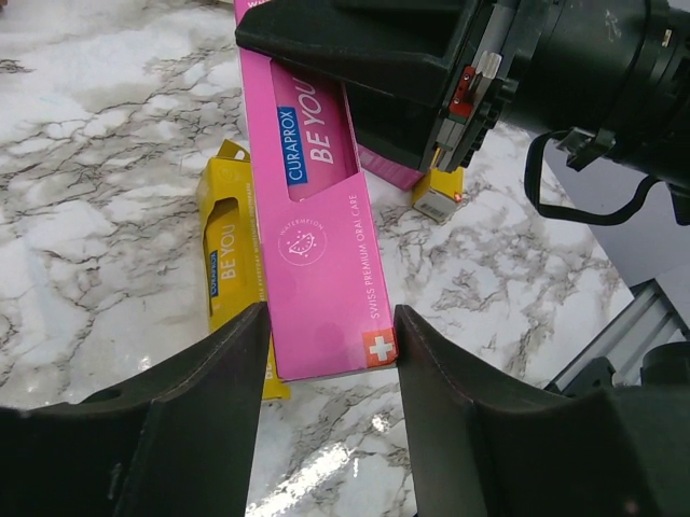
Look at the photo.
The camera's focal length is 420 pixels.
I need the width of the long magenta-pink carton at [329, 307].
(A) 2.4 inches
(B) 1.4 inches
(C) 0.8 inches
B
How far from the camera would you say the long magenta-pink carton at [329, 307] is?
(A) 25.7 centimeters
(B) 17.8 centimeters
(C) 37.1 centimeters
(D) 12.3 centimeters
D
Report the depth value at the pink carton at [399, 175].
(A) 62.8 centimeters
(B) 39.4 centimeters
B
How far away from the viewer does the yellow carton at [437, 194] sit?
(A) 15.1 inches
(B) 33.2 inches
A
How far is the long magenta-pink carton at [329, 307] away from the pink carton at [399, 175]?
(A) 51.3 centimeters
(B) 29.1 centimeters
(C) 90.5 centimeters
B
